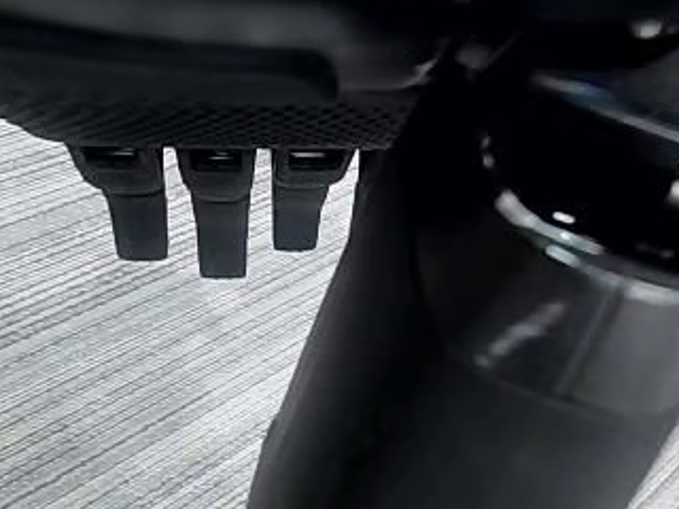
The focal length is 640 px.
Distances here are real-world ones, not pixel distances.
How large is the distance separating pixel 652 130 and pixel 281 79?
0.125ft

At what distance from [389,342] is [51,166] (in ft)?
1.959

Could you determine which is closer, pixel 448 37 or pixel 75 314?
pixel 448 37

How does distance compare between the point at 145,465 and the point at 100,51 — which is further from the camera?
the point at 145,465

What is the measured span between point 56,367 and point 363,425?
55.7cm

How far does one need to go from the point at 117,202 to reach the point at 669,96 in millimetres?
112

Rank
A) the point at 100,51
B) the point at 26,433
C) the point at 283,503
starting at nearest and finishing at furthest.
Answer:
the point at 100,51, the point at 283,503, the point at 26,433

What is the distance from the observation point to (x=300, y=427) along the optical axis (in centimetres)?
8.5

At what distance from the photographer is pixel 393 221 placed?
7.2 cm

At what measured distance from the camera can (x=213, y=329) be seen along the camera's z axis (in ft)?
2.088

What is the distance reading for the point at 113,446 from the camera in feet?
1.877

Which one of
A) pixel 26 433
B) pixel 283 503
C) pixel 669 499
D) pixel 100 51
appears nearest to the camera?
pixel 100 51

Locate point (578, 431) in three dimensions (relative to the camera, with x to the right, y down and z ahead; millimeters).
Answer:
(24, 18, 69)

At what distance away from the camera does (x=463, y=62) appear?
0.221ft

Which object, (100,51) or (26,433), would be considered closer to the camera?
(100,51)

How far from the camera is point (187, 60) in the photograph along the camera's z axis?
0.202ft

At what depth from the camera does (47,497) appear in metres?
0.539

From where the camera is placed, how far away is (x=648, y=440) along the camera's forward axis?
0.239 feet

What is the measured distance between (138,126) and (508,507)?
6.5 centimetres

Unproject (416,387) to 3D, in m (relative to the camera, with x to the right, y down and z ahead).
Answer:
(0.008, 0.014, 0.071)

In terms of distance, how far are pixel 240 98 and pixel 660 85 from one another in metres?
0.043

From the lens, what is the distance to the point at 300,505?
8.4 centimetres

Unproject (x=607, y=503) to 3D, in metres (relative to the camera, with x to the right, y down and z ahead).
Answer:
(0.030, 0.028, 0.076)
